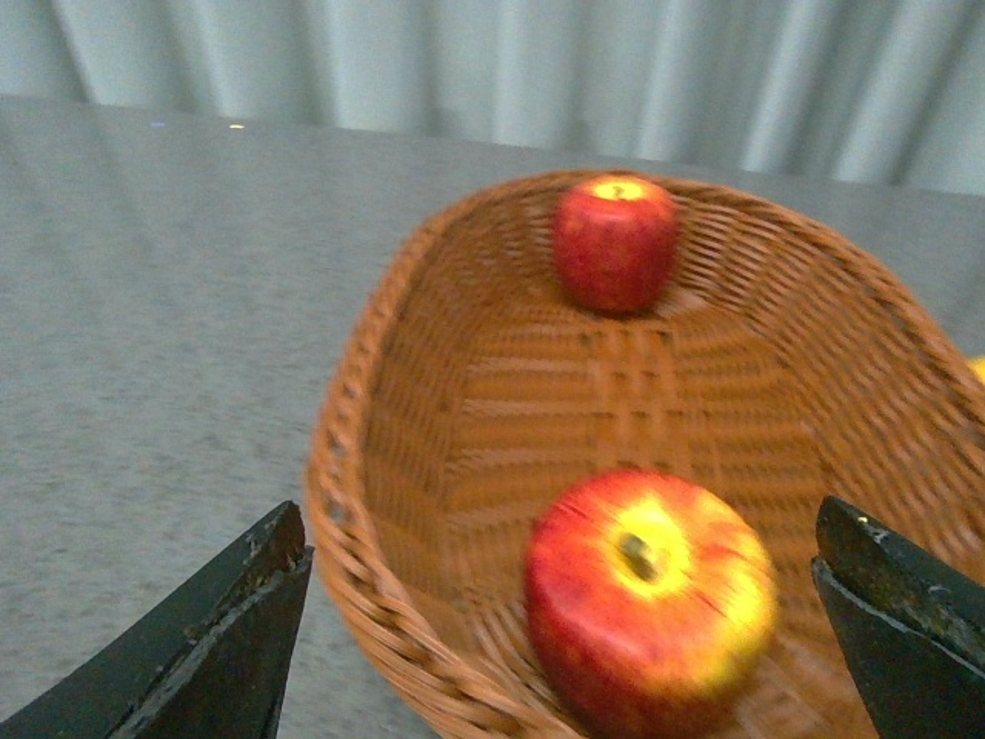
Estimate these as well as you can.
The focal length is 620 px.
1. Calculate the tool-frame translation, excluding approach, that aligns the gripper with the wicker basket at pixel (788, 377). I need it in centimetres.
The gripper should go 14.4 centimetres right and 8.7 centimetres down.
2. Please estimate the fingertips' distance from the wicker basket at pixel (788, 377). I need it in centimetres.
roughly 25.6 centimetres
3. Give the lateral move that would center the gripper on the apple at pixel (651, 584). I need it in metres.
It comes to 0.032 metres right.
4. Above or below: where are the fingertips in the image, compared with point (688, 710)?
In the image, the fingertips are above point (688, 710).
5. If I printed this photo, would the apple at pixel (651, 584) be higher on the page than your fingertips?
No.
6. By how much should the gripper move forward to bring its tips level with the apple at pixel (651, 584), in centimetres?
3.2 centimetres in the pointing direction.
